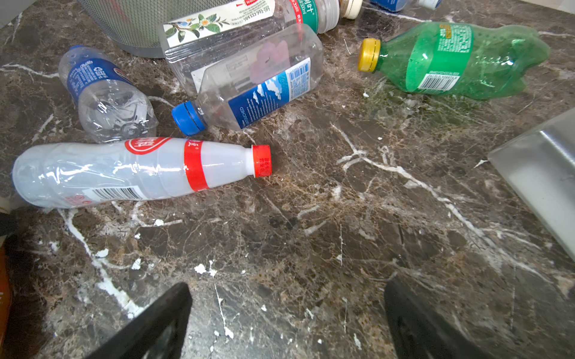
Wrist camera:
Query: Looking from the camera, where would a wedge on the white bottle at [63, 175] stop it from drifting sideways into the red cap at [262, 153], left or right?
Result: right
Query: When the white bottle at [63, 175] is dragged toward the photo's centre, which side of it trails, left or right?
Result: left
